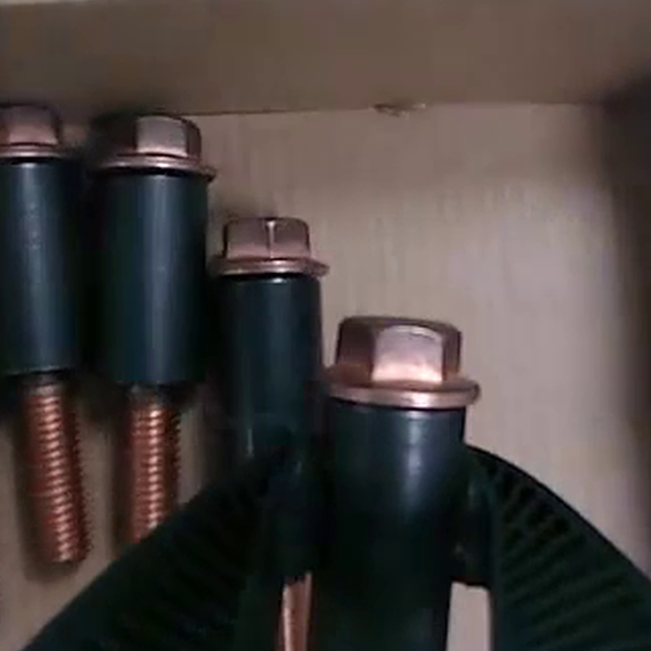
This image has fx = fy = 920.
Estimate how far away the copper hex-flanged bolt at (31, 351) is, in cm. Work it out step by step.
Physical size ≈ 7.6 cm
Edge pixels: (18, 103), (43, 564)
Apparent size = √((43 − 18)² + (564 − 103)²) = 462 px
Depth = focal length × physical size / apparent size = 920 × 7.6 / 462 = 15.1 cm
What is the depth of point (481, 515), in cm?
11.8
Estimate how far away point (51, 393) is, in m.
0.151
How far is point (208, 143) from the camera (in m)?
0.168
